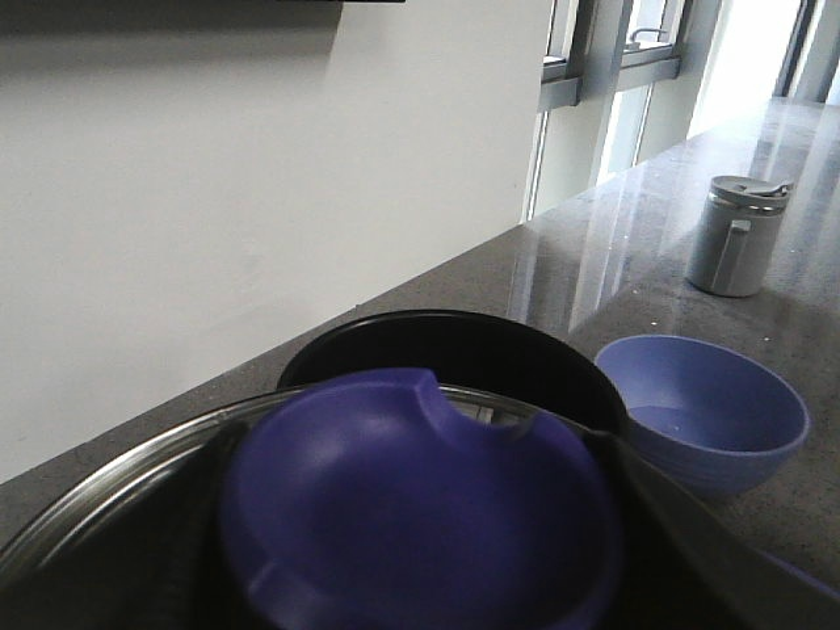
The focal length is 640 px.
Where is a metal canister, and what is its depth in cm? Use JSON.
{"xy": [738, 236], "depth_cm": 72.0}
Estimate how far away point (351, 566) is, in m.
0.08
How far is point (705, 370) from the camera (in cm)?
53.1
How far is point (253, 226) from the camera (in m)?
0.52
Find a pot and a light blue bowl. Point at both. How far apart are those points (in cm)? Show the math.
Pot: at (446, 347), depth ≈ 40.1 cm
Light blue bowl: at (702, 408), depth ≈ 53.1 cm
Gap in the image plane ≈ 22.2 cm
Depth gap = 53.1 - 40.1 = 13.0 cm
Total distance = √(gap in the image plane² + depth gap²) = √(22.2² + 13.0²) = 25.7 cm
